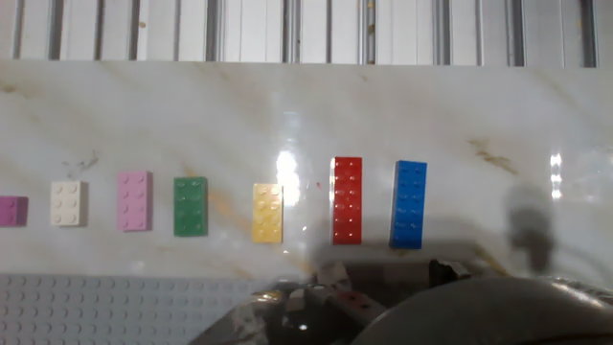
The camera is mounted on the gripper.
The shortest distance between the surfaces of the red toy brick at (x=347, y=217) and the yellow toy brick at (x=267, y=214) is 2.8 centimetres.
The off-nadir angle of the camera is 7 deg.
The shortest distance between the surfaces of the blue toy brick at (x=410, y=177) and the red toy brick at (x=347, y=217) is 1.6 centimetres.
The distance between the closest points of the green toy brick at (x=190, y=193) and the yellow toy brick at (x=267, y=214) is 2.4 centimetres.
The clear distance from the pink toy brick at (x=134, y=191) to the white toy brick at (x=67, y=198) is 1.7 centimetres.
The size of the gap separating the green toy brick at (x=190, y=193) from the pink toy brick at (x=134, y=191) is 1.3 centimetres.
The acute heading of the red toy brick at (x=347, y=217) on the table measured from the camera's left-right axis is 89 deg.
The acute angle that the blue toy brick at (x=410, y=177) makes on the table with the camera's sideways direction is 85 deg.
